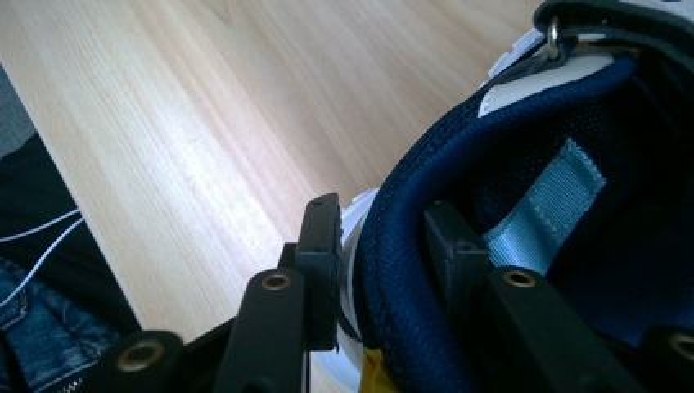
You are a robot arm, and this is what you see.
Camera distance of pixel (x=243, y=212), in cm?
about 18.1 centimetres
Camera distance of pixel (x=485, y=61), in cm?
about 18.1 centimetres
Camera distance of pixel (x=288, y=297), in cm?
about 6.7 centimetres
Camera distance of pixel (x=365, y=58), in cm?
about 18.8 centimetres
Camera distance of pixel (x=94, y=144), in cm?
about 19.7 centimetres
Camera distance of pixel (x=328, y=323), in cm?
about 8.0 centimetres
